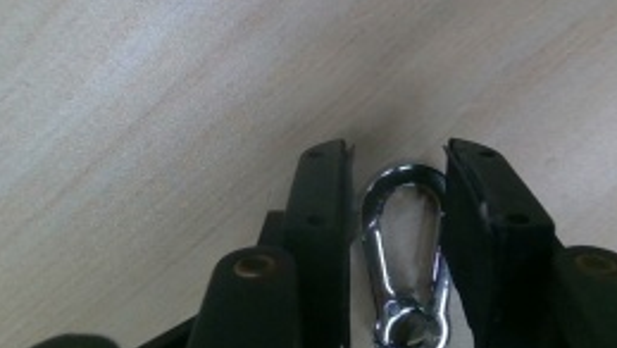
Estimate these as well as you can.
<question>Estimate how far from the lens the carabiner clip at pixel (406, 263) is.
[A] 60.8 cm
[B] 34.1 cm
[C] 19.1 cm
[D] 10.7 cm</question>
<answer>D</answer>
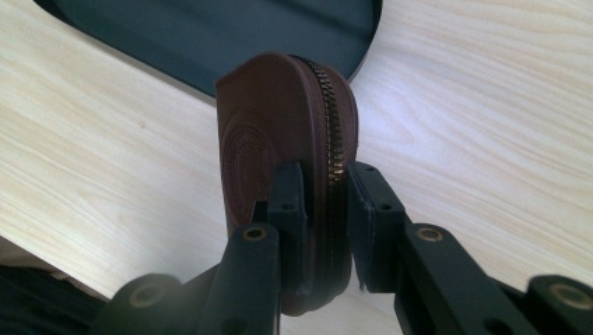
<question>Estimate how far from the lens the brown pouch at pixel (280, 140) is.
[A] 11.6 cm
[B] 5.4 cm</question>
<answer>A</answer>
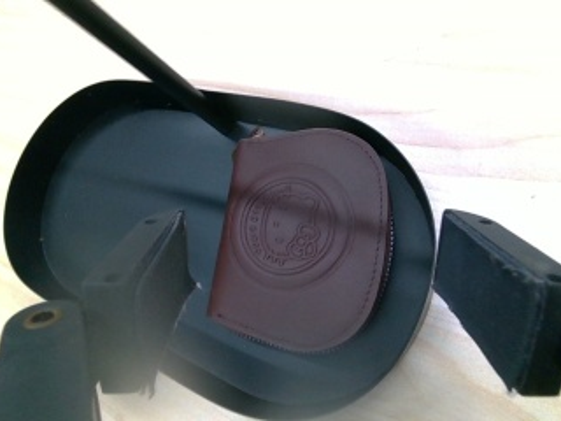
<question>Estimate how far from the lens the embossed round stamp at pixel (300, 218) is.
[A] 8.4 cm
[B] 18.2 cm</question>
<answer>B</answer>
